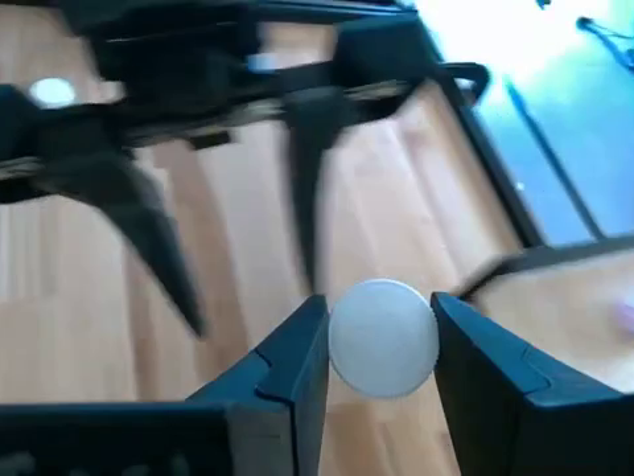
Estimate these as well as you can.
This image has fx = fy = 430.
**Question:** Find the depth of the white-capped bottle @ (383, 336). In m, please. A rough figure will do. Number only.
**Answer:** 0.09

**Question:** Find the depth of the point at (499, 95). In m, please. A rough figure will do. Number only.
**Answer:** 2.06

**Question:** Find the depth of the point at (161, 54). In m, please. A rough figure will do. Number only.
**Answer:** 0.16

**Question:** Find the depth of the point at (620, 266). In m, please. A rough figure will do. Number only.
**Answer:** 0.30

